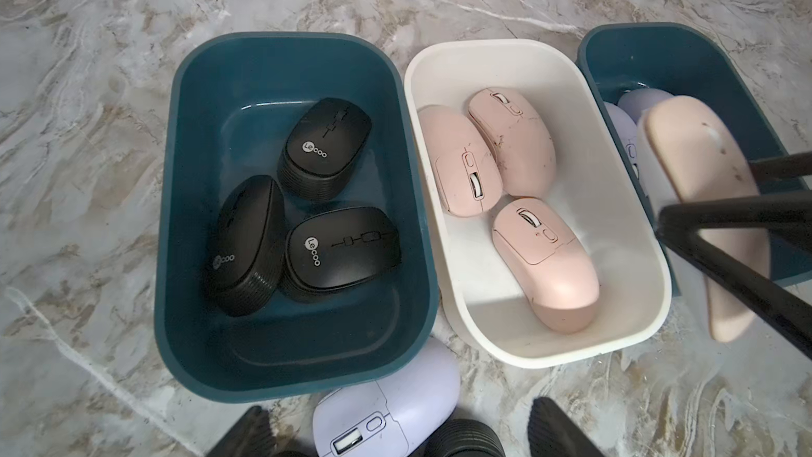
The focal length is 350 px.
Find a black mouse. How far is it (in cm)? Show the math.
Pixel: (325, 142)
Opposite edges: (302, 198), (343, 99)
Size in pixels = sqrt((343 - 302)^2 + (198 - 99)^2) = 107 px
Actual size: about 9.1 cm
Distance = focal length * actual size / size in pixels = 350 * 9.1 / 107 = 29.8 cm
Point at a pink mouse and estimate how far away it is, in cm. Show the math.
Pixel: (540, 247)
Opposite edges: (518, 282), (581, 244)
Size in pixels = sqrt((581 - 518)^2 + (282 - 244)^2) = 74 px
Actual size: about 5.7 cm
Distance = focal length * actual size / size in pixels = 350 * 5.7 / 74 = 27.0 cm
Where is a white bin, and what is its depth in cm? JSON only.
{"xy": [491, 317], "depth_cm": 28.3}
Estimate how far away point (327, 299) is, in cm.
26.9
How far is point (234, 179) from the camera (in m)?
0.288
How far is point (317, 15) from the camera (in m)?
0.372
